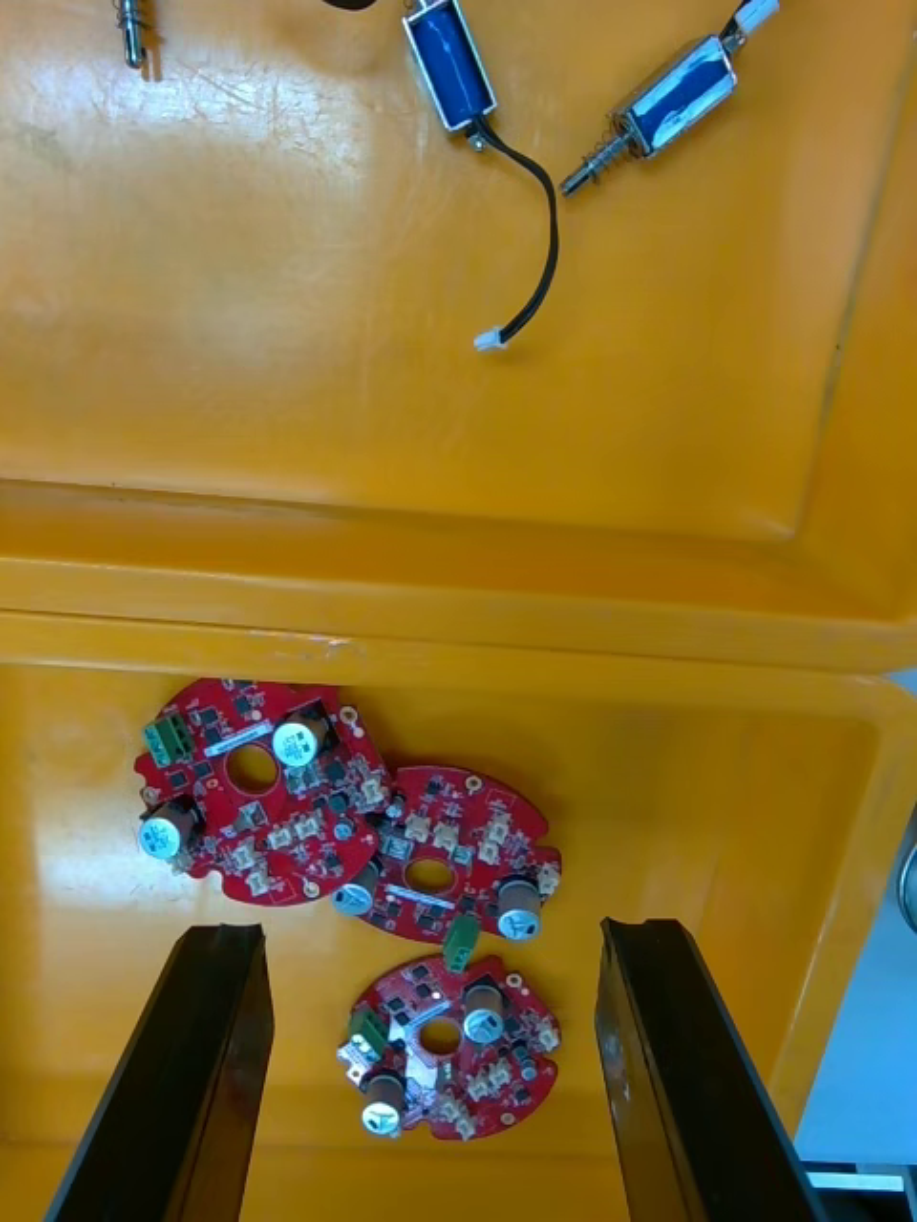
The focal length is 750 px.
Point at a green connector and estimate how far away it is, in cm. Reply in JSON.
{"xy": [463, 936], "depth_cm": 29.5}
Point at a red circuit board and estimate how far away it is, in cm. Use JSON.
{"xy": [297, 837], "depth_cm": 26.7}
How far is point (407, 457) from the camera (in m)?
0.248
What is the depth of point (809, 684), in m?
0.207
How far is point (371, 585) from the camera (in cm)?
19.6
